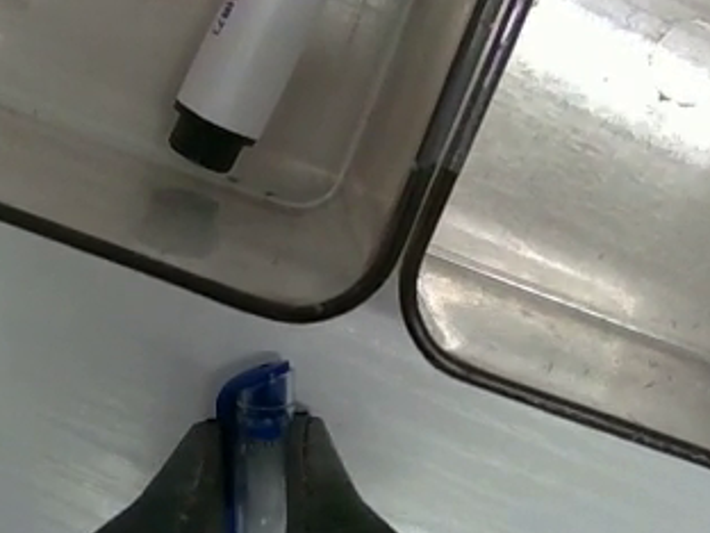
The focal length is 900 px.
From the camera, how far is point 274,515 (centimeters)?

14.4

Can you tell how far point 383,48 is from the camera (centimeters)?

13.4

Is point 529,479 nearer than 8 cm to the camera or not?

no

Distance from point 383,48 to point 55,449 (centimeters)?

8.3

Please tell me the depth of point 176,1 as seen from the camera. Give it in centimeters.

13.1

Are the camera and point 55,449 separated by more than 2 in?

yes

